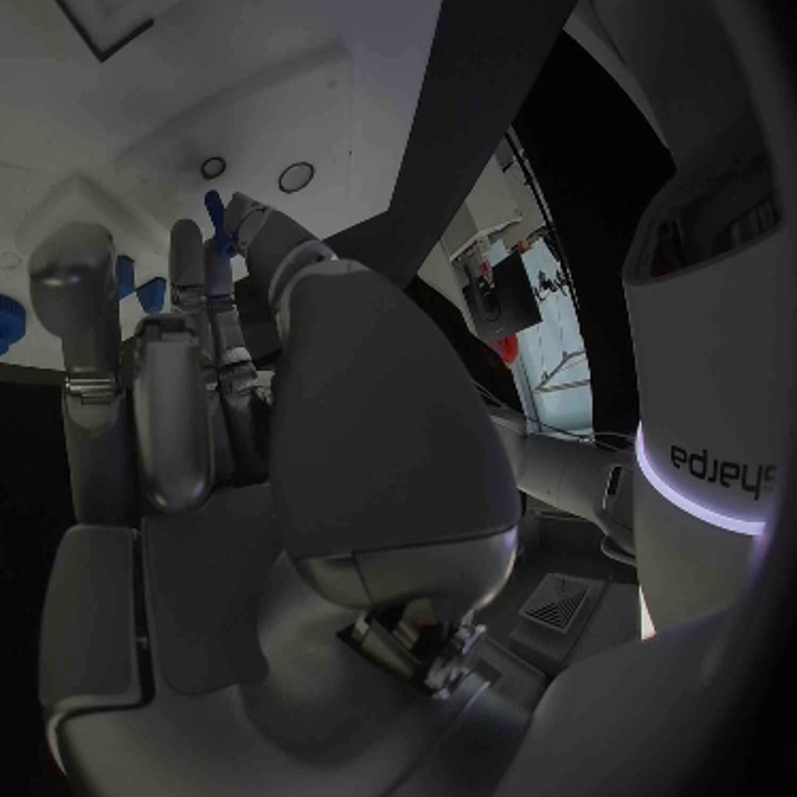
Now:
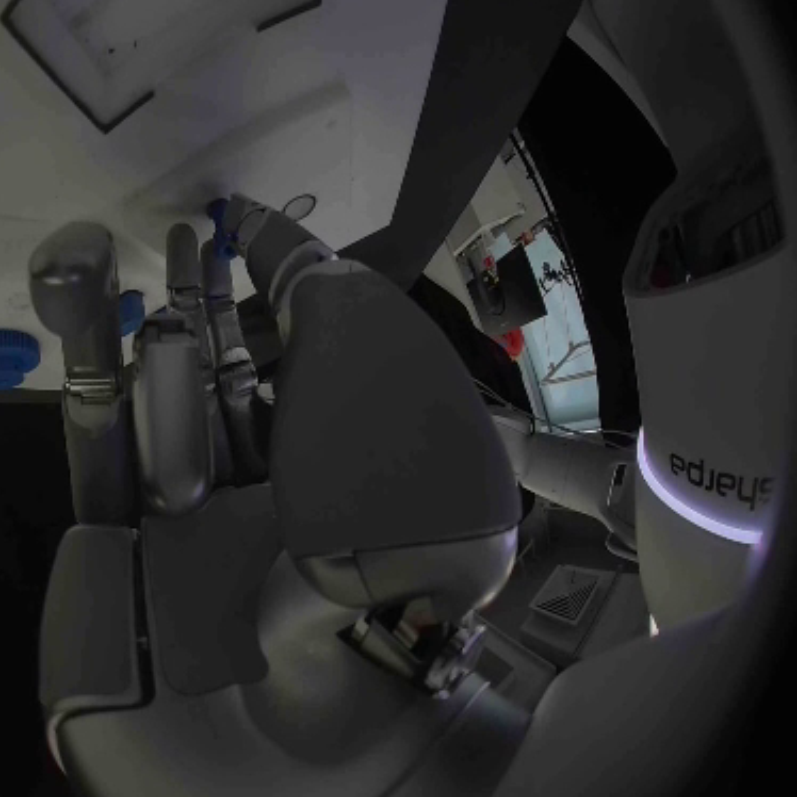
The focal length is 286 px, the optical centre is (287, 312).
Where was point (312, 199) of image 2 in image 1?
[309, 168]
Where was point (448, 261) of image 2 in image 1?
[444, 264]
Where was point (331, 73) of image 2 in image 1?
[332, 32]
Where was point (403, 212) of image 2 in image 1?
[402, 197]
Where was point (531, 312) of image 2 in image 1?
[526, 320]
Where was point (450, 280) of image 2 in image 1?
[446, 284]
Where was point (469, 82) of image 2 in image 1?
[470, 59]
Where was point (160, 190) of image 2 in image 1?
[155, 143]
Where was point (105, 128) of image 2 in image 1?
[102, 56]
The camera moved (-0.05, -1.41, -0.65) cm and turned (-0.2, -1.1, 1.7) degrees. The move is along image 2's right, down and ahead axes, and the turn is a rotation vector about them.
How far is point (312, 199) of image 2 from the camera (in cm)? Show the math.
Match in image 1: (309, 168)
Lens distortion: too large to triangulate
Depth ~ 16.6 cm
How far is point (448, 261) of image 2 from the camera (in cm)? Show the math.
Match in image 1: (444, 264)
Lens distortion: too large to triangulate
Depth ~ 156.5 cm
